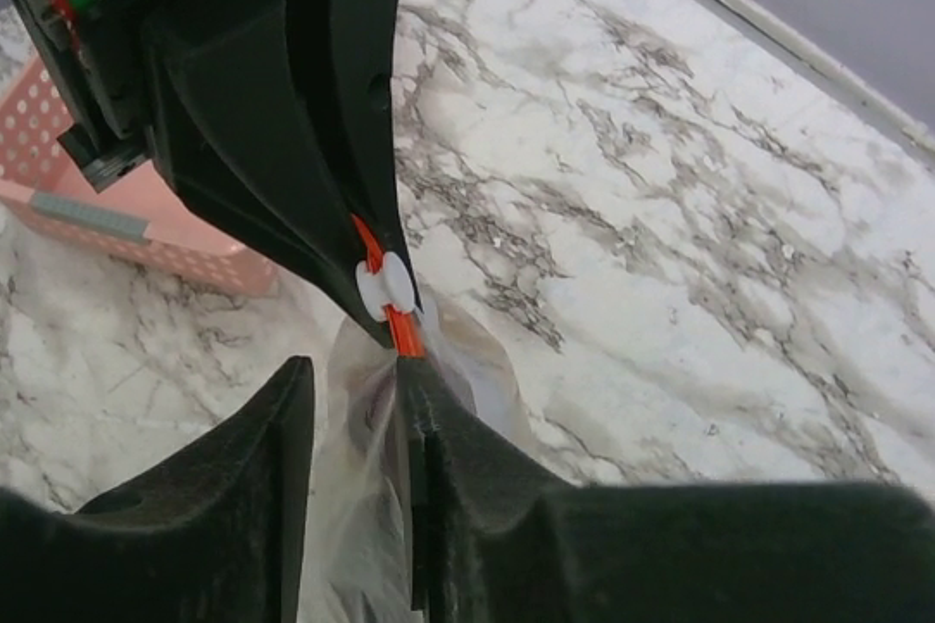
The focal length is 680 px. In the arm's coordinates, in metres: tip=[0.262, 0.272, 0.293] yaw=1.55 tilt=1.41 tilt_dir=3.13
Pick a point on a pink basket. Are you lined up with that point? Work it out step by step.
Pink basket: pixel (12, 159)
Spot straight below the gripper: (380, 558)
Error right in the picture ≈ -0.253 m
Error up in the picture ≈ 0.253 m
Picture right, in the arm's axes = (cos(yaw), sin(yaw)) = (cos(1.55), sin(1.55)) = (0.021, 1.000)
Picture up, in the arm's axes = (-sin(yaw), cos(yaw)) = (-1.000, 0.021)
Move = error right × picture right + error up × picture up = -0.253 × (0.021, 1.000) + 0.253 × (-1.000, 0.021) = (-0.258, -0.248) m
Target = tip + move = (0.262, 0.272) + (-0.258, -0.248) = (0.004, 0.024) m
Distance to move = √((-0.258)² + (-0.248)²) = 0.358 m
Lined up (within 0.02 m)? 0.358 ≥ 0.02, so no
